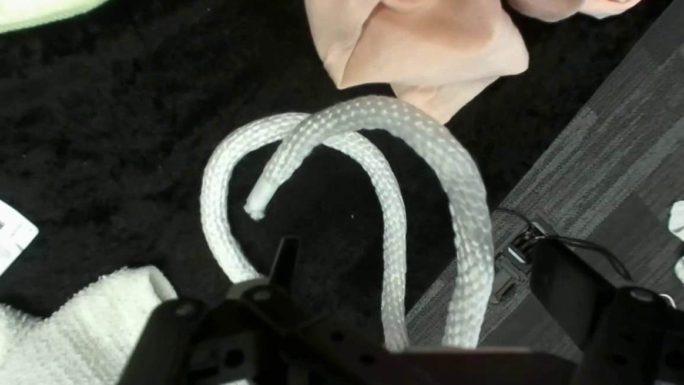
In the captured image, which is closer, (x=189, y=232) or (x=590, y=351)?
(x=590, y=351)

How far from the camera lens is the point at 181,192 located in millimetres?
235

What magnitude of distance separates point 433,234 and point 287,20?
148 mm

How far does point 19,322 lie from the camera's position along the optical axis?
228 mm

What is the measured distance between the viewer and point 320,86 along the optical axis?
22.9 centimetres

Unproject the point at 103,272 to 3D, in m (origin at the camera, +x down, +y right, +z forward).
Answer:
(0.045, -0.134, 0.241)

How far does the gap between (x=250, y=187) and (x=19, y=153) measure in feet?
0.381

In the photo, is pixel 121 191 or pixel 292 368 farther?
pixel 121 191

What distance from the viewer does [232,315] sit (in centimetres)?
11.3

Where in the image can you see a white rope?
(469,224)

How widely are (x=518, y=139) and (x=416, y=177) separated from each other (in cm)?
6.5

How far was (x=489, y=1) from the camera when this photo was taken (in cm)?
19.1

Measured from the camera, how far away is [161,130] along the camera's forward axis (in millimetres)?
224

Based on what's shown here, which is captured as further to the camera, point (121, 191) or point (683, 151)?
point (683, 151)

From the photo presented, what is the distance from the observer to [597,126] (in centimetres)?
123.3

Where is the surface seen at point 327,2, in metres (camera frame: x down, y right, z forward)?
(-0.083, -0.006, 0.189)

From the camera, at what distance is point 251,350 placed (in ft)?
0.373

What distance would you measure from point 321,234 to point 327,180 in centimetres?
3.3
